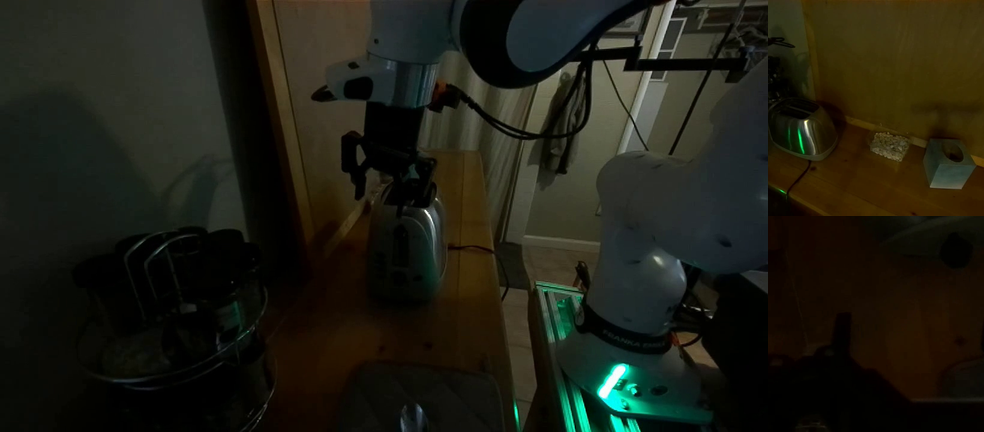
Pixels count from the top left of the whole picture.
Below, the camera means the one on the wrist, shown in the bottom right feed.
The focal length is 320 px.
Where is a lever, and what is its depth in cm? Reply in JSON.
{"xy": [956, 251], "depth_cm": 21.5}
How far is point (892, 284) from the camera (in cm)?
38.2
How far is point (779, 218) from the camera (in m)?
0.40
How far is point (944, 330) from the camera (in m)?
0.38
